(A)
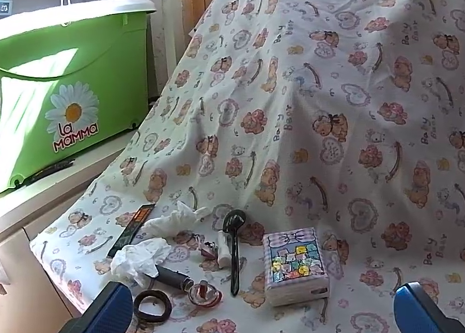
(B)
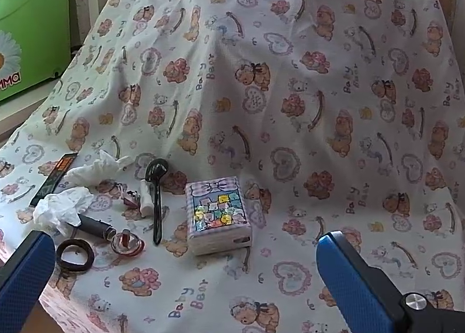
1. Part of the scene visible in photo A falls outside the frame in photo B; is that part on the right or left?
left
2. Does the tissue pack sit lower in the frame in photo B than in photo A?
no
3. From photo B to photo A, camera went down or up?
up
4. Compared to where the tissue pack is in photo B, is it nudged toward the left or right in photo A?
right
